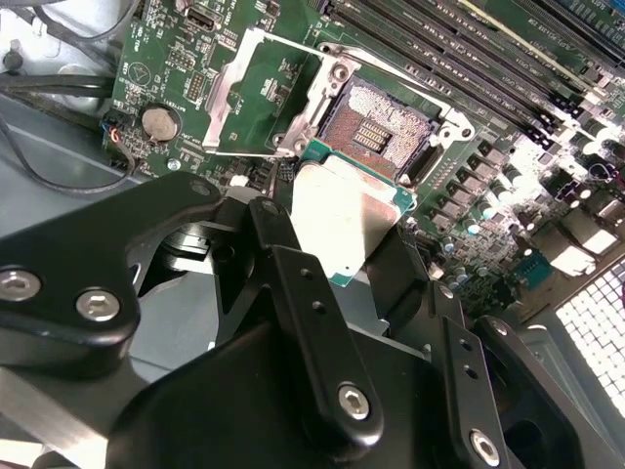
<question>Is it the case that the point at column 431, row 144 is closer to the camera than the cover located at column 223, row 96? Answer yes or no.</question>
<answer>no</answer>
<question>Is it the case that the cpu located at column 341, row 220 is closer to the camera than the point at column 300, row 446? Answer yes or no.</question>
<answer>no</answer>
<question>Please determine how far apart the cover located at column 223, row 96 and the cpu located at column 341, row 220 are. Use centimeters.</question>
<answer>about 7.6 cm</answer>
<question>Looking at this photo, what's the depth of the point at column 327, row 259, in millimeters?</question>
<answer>about 155 mm</answer>
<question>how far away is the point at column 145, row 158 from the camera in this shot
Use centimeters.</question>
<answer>about 24.1 cm</answer>
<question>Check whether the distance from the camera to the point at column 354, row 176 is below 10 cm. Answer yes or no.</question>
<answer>no</answer>
